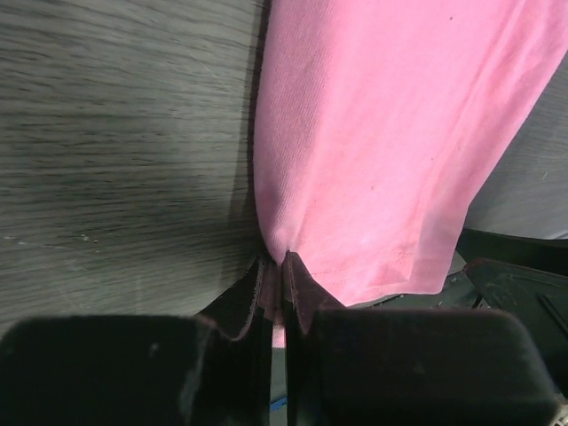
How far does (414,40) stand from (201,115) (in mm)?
85

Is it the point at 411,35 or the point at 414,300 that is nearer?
the point at 411,35

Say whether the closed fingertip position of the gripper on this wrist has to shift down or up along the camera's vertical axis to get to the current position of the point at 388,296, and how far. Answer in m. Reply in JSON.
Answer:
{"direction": "down", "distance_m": 0.041}

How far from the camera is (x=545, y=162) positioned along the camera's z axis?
1.004 feet

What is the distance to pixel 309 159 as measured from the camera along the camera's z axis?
0.122m

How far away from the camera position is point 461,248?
25.9 cm

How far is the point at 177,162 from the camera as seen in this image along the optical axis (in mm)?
106

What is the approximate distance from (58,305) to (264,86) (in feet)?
0.303

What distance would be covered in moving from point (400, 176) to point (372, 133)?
0.036m

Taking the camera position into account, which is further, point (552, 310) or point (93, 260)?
point (552, 310)

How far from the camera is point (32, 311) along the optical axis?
10.3 centimetres

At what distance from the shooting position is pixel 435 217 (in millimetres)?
213

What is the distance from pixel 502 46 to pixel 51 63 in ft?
0.619

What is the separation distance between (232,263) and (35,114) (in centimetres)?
8.4

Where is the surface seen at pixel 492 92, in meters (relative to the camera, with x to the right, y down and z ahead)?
(0.109, -0.064, 0.181)

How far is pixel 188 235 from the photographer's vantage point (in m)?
0.122

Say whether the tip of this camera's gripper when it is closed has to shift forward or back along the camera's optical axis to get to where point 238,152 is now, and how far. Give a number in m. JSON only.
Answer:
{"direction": "back", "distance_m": 0.033}

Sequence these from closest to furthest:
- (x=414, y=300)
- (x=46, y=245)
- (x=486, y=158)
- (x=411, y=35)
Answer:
(x=46, y=245) < (x=411, y=35) < (x=486, y=158) < (x=414, y=300)

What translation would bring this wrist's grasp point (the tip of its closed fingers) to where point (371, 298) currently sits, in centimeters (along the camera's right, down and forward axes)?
(5.6, 3.3, 6.2)

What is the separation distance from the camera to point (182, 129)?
0.101m

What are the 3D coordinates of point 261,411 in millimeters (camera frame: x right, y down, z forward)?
(-5, 45, 79)

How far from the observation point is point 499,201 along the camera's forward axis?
0.288m

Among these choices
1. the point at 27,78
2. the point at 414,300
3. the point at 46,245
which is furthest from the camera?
the point at 414,300

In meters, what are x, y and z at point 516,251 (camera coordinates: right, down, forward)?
(0.167, 0.026, 0.248)

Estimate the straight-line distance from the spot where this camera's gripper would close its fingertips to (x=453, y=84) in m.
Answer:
0.112

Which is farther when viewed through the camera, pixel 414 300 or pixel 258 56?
pixel 414 300

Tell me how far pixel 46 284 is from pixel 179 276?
0.137 feet
